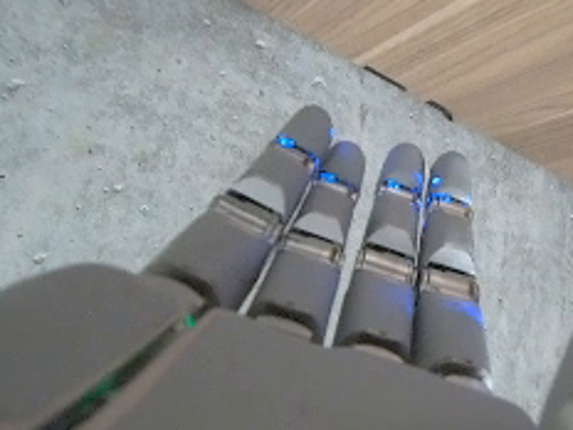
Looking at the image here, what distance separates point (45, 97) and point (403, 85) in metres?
0.25

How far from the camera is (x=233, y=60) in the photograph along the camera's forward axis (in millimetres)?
402

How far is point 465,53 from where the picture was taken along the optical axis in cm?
40.0

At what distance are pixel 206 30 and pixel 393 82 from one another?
0.512ft

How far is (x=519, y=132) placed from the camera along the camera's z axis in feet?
1.64

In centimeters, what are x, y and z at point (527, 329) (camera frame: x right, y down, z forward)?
(24.5, 11.2, 52.5)

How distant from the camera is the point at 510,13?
0.34m

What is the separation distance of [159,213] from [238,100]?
0.09m

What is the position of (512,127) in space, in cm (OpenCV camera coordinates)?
(21.4, -8.0, 49.4)

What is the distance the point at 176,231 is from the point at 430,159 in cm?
22.9

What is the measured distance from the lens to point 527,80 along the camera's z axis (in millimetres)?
415

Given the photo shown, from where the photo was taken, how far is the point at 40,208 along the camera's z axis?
1.114 feet

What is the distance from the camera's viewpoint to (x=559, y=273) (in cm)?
56.9

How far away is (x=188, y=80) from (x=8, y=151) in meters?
0.10

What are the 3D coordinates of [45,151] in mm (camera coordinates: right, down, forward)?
(-115, -30, 344)

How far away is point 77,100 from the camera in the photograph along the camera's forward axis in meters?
0.35

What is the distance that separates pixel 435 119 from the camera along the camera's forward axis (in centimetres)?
49.5
